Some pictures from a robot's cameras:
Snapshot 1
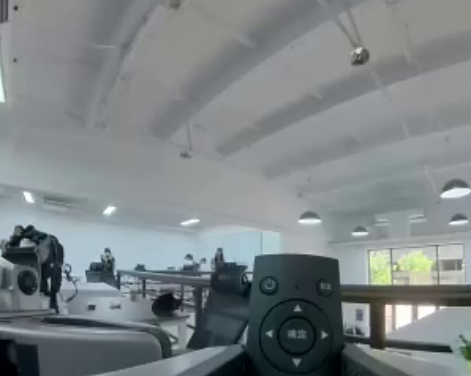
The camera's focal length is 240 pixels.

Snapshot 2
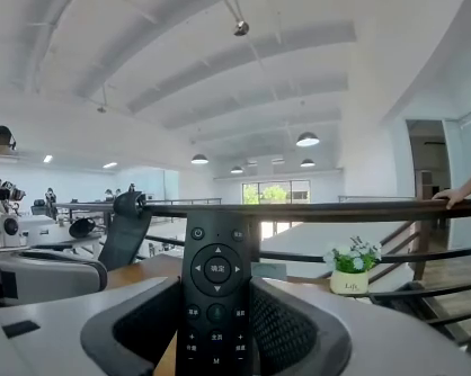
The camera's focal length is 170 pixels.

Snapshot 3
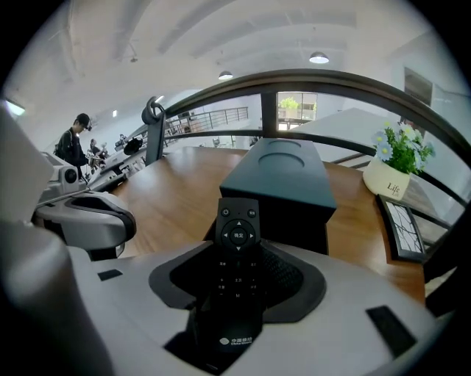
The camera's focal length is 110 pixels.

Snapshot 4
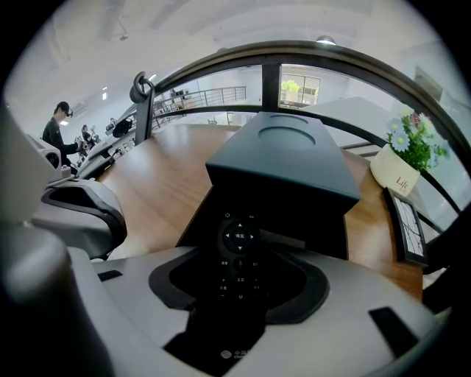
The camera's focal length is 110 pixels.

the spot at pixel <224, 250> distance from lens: 0.3 ft.
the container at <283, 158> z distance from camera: 0.3 ft.
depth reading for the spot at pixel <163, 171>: 0.7 ft.
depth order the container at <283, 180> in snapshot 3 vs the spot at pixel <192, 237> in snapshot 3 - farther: The spot at pixel <192, 237> in snapshot 3.
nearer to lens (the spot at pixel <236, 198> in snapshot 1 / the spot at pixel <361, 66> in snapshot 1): The spot at pixel <361, 66> in snapshot 1.
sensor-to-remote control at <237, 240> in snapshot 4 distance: 0.3 ft.
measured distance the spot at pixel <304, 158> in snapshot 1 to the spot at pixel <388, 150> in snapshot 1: 5.7 ft.
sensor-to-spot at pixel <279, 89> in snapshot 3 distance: 1.0 ft.
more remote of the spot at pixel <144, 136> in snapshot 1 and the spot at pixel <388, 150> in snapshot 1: The spot at pixel <144, 136> in snapshot 1.
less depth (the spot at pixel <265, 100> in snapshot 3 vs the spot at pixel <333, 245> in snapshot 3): The spot at pixel <333, 245> in snapshot 3.
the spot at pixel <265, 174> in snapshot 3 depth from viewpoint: 0.5 ft.
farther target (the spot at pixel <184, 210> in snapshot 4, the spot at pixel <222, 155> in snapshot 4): The spot at pixel <184, 210> in snapshot 4.
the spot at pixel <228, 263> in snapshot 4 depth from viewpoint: 0.3 ft.
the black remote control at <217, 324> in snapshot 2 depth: 0.3 ft.
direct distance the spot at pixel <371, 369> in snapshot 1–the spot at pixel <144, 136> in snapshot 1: 16.9 ft.
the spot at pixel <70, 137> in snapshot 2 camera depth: 9.6 ft.
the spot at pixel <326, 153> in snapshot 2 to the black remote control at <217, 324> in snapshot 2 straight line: 21.0 ft.
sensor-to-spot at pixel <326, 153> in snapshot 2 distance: 18.1 ft.
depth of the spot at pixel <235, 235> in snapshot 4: 0.3 ft.
